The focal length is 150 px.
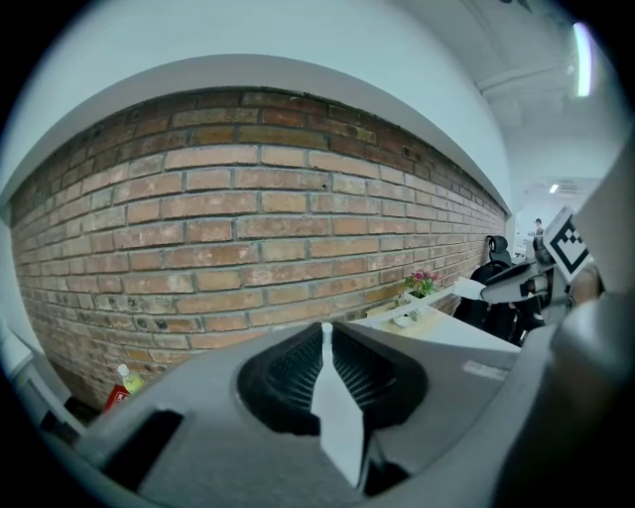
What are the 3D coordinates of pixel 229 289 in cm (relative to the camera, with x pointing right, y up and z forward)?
(-22.5, -9.2, 32.2)

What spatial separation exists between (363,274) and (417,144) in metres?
0.579

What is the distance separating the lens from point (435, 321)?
41.5 cm

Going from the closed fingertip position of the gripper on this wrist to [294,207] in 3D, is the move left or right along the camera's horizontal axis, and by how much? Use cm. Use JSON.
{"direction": "left", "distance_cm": 7.8}

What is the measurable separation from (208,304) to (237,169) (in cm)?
33.0

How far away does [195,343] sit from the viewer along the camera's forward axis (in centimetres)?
29.7

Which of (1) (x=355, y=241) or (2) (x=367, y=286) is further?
(2) (x=367, y=286)

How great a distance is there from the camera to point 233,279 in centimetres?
32.3

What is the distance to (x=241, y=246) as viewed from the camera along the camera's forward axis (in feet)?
1.051

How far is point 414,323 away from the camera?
39.0cm

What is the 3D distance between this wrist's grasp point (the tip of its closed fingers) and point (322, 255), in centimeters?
29.1

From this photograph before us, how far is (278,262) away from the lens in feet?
1.178

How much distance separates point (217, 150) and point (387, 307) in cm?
68.5

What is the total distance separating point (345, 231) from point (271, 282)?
0.787 ft

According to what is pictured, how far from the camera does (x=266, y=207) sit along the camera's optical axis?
0.329 m

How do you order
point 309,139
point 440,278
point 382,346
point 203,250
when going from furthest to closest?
point 440,278, point 309,139, point 203,250, point 382,346

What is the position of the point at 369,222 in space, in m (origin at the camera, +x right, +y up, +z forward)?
(0.141, 0.086, 0.438)

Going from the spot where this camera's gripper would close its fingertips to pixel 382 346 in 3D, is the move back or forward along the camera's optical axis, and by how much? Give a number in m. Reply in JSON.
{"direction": "back", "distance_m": 0.042}

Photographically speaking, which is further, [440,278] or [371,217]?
[440,278]

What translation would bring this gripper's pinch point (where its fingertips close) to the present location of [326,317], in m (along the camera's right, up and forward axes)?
(0.004, -0.150, 0.320)

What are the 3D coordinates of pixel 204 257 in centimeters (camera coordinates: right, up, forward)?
(-27.0, -1.5, 29.1)

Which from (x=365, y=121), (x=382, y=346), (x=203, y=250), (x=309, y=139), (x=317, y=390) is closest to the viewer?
(x=382, y=346)

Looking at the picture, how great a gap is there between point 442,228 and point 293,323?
29.99 inches

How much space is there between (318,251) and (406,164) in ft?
1.518

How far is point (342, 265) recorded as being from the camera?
42.4 centimetres

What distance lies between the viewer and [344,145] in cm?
37.4
